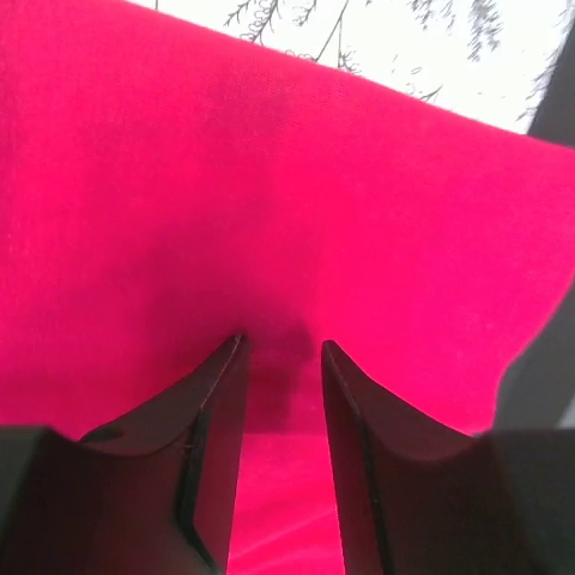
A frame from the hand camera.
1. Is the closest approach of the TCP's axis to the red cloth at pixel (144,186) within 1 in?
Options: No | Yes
No
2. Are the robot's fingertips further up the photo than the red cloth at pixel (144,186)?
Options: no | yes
no
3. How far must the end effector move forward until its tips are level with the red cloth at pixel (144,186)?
1.5 cm.
